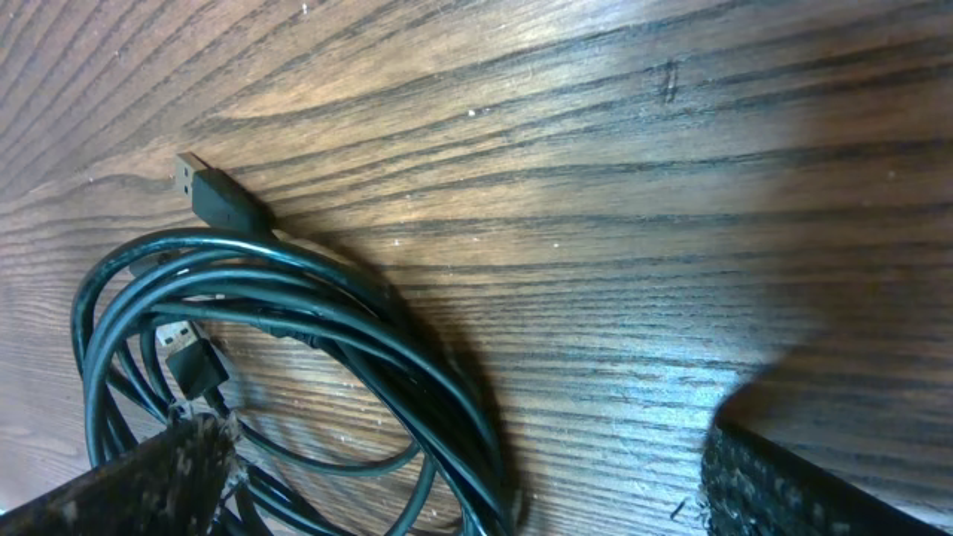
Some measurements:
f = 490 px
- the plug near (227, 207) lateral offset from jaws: left 6.9cm
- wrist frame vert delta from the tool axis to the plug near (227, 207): up 3.0cm
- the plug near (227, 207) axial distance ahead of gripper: 5.7cm
